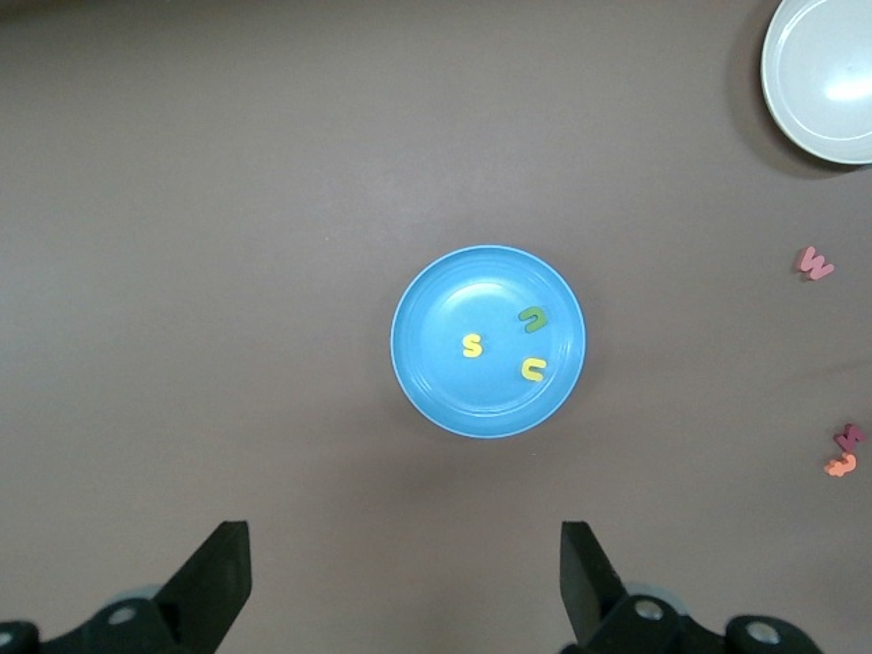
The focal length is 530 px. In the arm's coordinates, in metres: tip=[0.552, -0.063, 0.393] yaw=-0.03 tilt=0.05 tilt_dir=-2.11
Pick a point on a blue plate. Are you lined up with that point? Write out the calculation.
Blue plate: at (488, 339)
Where the gripper would land: (440, 342)
Error right in the image ≈ 0.050 m
Error up in the image ≈ 0.001 m
Image right, in the arm's axes = (cos(yaw), sin(yaw)) = (cos(-0.03), sin(-0.03)) = (1.000, -0.030)
Image up, in the arm's axes = (-sin(yaw), cos(yaw)) = (0.030, 1.000)
Move = error right * image right + error up * image up = 0.050 * (1.000, -0.030) + 0.001 * (0.030, 1.000) = (0.050, -0.001) m
New position = tip + move = (0.552, -0.063) + (0.050, -0.001) = (0.602, -0.064) m
Distance to move = sqrt(0.050^2 + (-0.001)^2) = 0.050 m
Lined up (within 0.02 m)? 0.050 >= 0.02, so no
